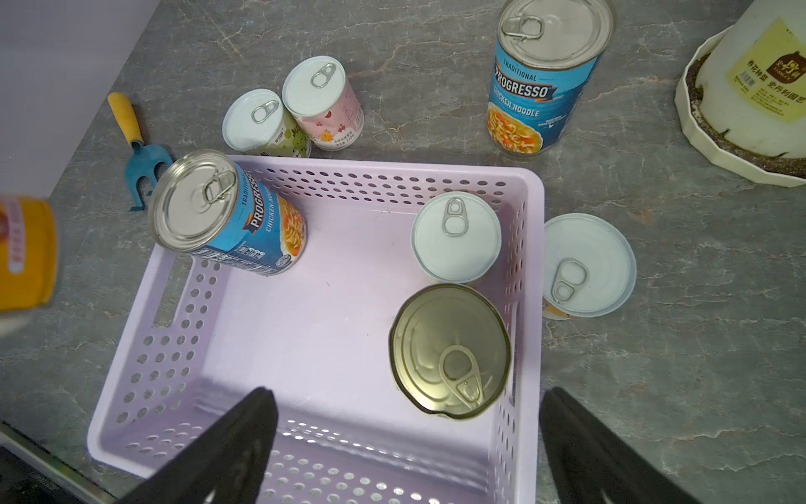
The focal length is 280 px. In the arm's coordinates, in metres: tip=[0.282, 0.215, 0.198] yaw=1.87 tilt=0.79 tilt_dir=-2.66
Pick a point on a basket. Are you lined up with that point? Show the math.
Basket: pixel (292, 333)
Going straight down, the gripper lands at: (429, 378)
Offset right in the picture ≈ -0.157 m
Offset up in the picture ≈ 0.027 m
Picture right, in the arm's axes = (cos(yaw), sin(yaw)) = (cos(1.87), sin(1.87)) = (-0.295, 0.956)
Picture up, in the arm's axes = (-sin(yaw), cos(yaw)) = (-0.956, -0.295)
Move = offset right × picture right + offset up × picture up = -0.157 × (-0.295, 0.956) + 0.027 × (-0.956, -0.295) = (0.021, -0.158) m
Target = tip + move = (0.282, 0.215) + (0.021, -0.158) = (0.303, 0.057) m
Distance to move = √(0.021² + (-0.158)²) = 0.159 m
Lined up (within 0.02 m)? 0.159 ≥ 0.02, so no
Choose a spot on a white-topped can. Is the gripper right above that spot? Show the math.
White-topped can: pixel (457, 226)
Going straight down, the gripper lands at: (429, 378)
Offset right in the picture ≈ 0.021 m
Offset up in the picture ≈ 0.105 m
Picture right, in the arm's axes = (cos(yaw), sin(yaw)) = (cos(1.87), sin(1.87)) = (-0.295, 0.956)
Picture up, in the arm's axes = (-sin(yaw), cos(yaw)) = (-0.956, -0.295)
Move = offset right × picture right + offset up × picture up = 0.021 × (-0.295, 0.956) + 0.105 × (-0.956, -0.295) = (-0.107, -0.011) m
Target = tip + move = (0.282, 0.215) + (-0.107, -0.011) = (0.175, 0.204) m
Distance to move = √((-0.107)² + (-0.011)²) = 0.108 m
Lined up (within 0.02 m)? 0.108 ≥ 0.02, so no
